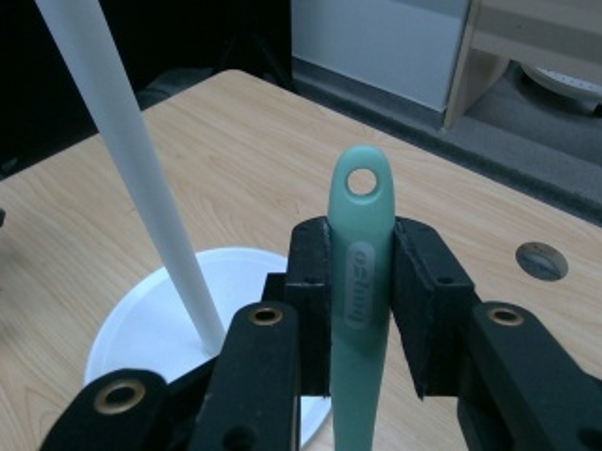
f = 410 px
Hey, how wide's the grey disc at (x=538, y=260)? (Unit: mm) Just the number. 48
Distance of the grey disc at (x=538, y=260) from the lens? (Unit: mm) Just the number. 420
